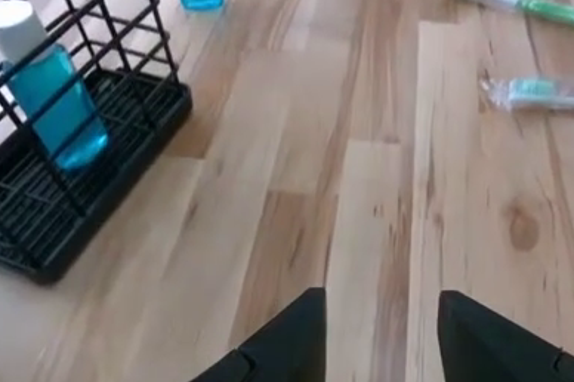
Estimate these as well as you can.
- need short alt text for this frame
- Open black gripper over a wooden surface with a black wire basket and a few small items around the edges.
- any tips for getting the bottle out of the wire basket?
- Grip it near the white cap and lift it up through the open top so it clears the black wires.
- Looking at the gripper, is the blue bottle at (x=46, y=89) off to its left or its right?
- Left.
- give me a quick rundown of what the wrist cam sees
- A wood-plank surface with a black wire basket on the left holding a clear bottle of blue liquid with a white cap. Part of another blue item shows at the top edge, and a couple of slim items, at least one in clear plastic wrap, lie at the upper right. Black gripper fingers are at the bottom.
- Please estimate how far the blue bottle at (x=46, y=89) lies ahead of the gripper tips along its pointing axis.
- 14.7 centimetres.
